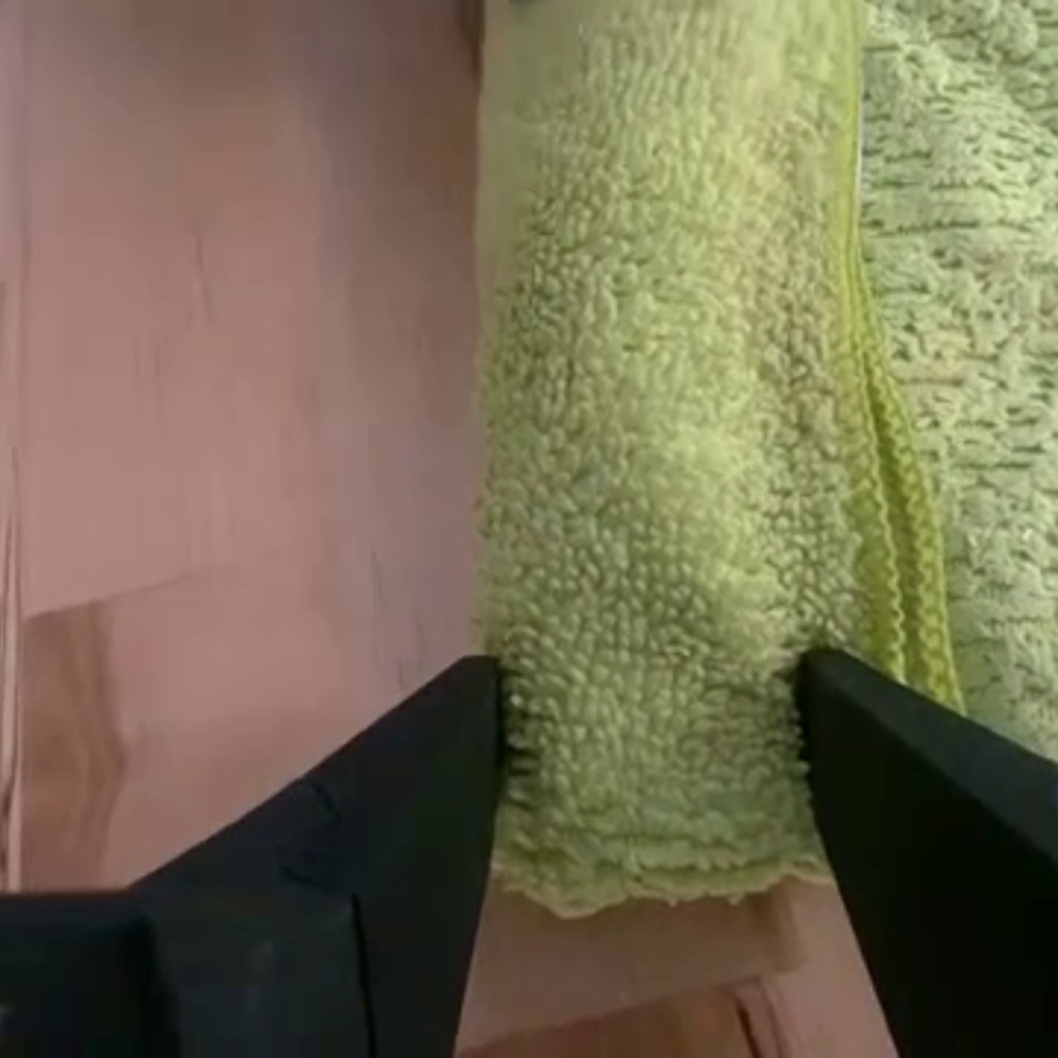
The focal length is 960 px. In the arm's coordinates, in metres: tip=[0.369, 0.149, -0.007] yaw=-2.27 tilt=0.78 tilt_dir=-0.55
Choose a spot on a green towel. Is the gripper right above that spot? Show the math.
Green towel: at (709, 518)
Going straight down, the gripper lands at: (655, 695)
Error right in the image ≈ 0.007 m
Error up in the image ≈ 0.018 m
Image right, in the arm's axes = (cos(yaw), sin(yaw)) = (cos(-2.27), sin(-2.27)) = (-0.644, -0.765)
Image up, in the arm's axes = (-sin(yaw), cos(yaw)) = (0.765, -0.644)
Move = error right * image right + error up * image up = 0.007 * (-0.644, -0.765) + 0.018 * (0.765, -0.644) = (0.009, -0.017) m
Goal = tip + move = (0.369, 0.149) + (0.009, -0.017) = (0.378, 0.132) m
Length of the move = sqrt(0.009^2 + (-0.017)^2) = 0.019 m
Lined up (within 0.02 m)? 0.019 < 0.02, so yes
